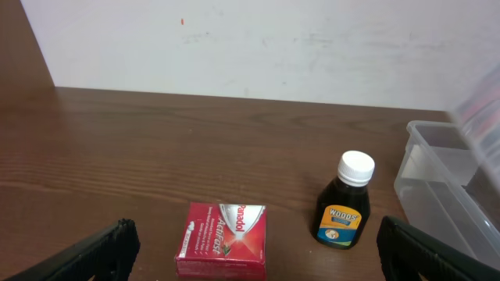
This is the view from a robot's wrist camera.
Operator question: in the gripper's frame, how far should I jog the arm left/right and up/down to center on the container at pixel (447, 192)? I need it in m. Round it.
Right by 0.19 m, then down by 0.08 m
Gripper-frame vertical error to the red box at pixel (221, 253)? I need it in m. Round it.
Down by 0.13 m
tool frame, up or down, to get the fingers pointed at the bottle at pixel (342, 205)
Down
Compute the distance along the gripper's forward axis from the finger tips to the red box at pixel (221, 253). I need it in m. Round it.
0.10 m
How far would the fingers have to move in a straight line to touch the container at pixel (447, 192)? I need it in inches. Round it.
10 in
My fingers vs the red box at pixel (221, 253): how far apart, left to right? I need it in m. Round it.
Left by 0.03 m
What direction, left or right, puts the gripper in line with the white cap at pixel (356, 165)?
Right
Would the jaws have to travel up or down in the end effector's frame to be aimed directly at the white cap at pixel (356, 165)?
Down
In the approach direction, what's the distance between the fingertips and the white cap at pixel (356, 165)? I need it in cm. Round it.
13 cm
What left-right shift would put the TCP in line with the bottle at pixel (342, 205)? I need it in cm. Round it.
Right by 9 cm
